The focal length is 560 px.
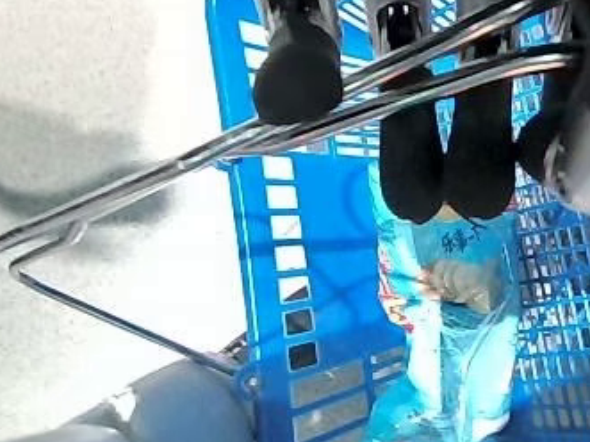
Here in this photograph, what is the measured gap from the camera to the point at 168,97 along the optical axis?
65.1 cm

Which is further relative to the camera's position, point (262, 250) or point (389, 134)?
point (262, 250)

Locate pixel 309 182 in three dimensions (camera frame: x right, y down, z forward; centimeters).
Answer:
(0.9, -2.4, 34.8)

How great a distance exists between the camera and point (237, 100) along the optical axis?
0.980ft

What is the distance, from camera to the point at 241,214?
30.8cm

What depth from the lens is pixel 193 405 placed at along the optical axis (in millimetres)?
252

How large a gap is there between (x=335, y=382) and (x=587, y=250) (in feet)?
0.621

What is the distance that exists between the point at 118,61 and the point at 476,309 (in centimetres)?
52.1

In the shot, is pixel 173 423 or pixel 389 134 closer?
pixel 389 134

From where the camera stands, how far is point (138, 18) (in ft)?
2.198

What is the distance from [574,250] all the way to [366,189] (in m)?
0.151

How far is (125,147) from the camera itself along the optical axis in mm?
639

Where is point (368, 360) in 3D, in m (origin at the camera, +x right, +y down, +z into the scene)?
(0.046, 0.086, 0.348)

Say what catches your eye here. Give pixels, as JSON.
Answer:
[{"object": "wire handle", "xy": [352, 82]}]

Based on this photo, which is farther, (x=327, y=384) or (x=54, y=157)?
(x=54, y=157)

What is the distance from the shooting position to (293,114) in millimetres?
104

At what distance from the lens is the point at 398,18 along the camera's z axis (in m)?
0.128

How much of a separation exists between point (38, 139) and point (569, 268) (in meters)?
0.543
